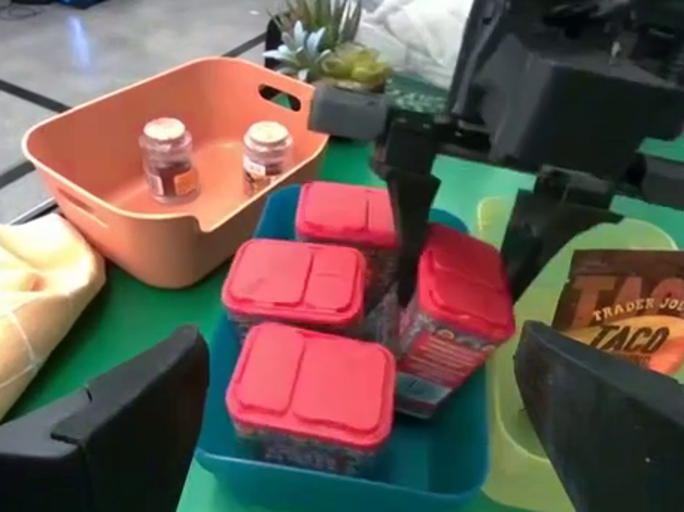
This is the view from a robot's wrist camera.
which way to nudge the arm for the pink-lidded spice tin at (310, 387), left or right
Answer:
left
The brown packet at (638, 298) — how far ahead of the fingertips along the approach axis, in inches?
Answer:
4.3 in
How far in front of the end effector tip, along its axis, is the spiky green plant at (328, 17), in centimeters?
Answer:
41.3 cm
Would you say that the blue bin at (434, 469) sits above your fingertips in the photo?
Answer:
no
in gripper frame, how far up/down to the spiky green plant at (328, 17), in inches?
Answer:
4.8 in up
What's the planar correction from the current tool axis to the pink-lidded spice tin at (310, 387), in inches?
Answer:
0.5 in left; 2.3 in down
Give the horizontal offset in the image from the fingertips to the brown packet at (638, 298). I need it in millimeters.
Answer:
140 mm right
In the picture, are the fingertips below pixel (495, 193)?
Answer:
yes
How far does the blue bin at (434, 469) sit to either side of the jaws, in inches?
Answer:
2.0 in right
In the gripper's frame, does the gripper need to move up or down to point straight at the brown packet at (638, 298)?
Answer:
down
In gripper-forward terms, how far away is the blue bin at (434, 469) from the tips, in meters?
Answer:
0.102 m
